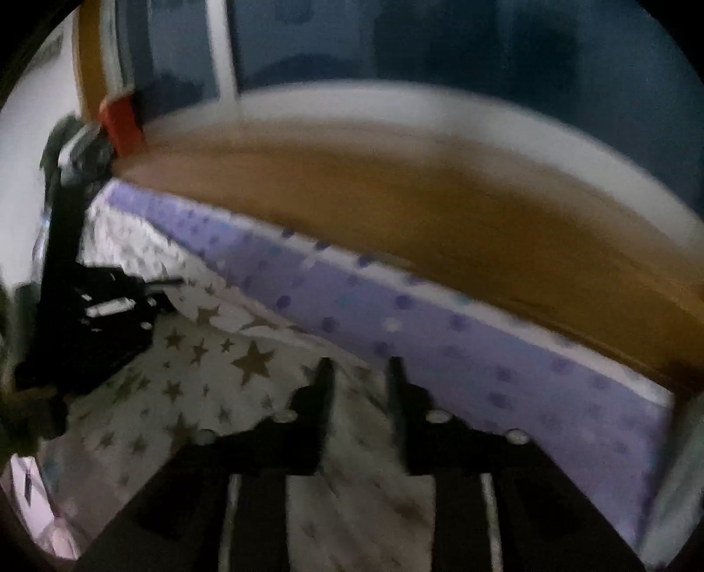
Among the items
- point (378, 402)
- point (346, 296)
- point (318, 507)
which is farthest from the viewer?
point (346, 296)

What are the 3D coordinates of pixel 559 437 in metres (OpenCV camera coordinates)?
(0.147, 0.102, 0.138)

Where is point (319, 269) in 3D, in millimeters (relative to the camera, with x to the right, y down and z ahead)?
(-37, -27, 251)

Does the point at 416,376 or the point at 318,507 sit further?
the point at 416,376

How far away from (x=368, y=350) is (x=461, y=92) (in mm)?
252

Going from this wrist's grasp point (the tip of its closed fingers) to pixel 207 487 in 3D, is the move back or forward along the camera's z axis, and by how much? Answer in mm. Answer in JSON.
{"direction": "back", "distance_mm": 81}

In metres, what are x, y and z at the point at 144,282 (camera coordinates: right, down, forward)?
(-0.209, -0.015, 0.202)

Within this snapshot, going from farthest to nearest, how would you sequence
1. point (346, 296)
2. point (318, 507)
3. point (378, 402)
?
1. point (346, 296)
2. point (378, 402)
3. point (318, 507)

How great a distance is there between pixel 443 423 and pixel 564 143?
10.44 inches

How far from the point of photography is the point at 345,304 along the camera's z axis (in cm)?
22.5

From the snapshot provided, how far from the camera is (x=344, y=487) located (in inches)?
5.11

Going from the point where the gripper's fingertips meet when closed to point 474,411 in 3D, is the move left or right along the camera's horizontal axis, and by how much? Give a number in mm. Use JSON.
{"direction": "right", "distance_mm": 78}

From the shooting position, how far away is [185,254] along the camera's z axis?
0.27 meters

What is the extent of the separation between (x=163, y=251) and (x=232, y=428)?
0.857 ft

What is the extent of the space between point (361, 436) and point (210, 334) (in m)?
0.14

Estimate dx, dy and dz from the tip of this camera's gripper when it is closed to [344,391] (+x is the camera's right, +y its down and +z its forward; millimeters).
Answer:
(-11, 25, 41)

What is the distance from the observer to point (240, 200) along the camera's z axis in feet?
0.98

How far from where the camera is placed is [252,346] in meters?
0.19

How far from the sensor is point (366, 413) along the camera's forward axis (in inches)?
6.39

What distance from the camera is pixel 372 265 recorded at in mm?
250

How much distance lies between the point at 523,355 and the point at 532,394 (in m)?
0.03

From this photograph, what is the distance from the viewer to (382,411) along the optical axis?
0.538 ft

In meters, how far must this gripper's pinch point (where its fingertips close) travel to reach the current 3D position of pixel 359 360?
0.06

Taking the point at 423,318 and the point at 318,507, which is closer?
the point at 318,507

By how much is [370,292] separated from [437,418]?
0.16 meters

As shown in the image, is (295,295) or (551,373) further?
(295,295)

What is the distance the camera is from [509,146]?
202 mm
